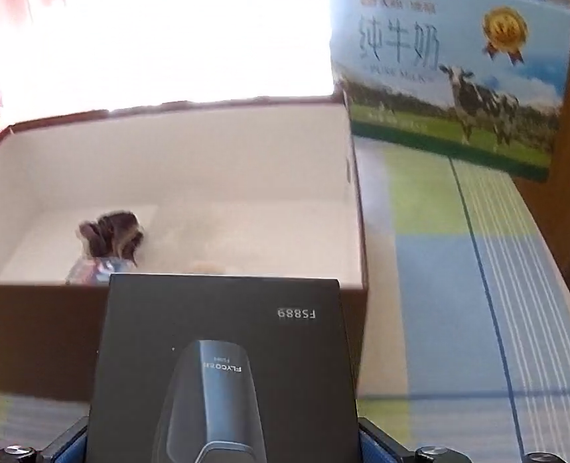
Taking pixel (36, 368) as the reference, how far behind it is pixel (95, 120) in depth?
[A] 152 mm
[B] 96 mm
A
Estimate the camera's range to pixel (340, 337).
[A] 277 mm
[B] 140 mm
B
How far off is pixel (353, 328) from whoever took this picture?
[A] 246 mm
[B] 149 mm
A
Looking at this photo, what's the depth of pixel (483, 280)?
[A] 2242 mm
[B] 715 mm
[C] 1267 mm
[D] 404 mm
D
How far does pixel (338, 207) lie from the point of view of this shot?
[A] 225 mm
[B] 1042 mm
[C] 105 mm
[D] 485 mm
D
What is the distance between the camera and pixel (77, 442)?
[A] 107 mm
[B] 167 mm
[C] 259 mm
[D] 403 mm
A
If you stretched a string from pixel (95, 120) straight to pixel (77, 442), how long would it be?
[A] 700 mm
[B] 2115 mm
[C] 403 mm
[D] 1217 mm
C
